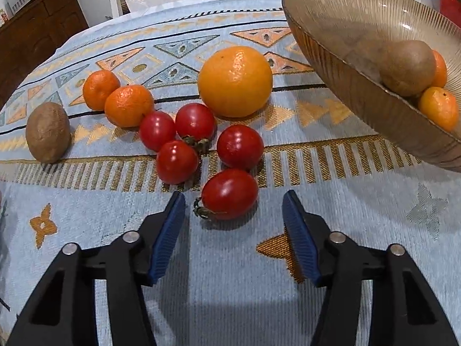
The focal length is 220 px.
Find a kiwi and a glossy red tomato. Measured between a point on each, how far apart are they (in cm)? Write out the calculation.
Kiwi: pixel (408, 71), depth ≈ 13.3 cm
Glossy red tomato: pixel (177, 158), depth ≈ 12.7 cm
Offset across the image ≈ 19.7 cm
Depth offset = 13.3 − 12.7 = 0.6 cm
Distance = √(offset across the image² + depth offset²) = √(19.7² + 0.6²) = 19.7 cm
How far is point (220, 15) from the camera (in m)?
0.286
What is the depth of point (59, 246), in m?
0.115
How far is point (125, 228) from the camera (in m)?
0.124
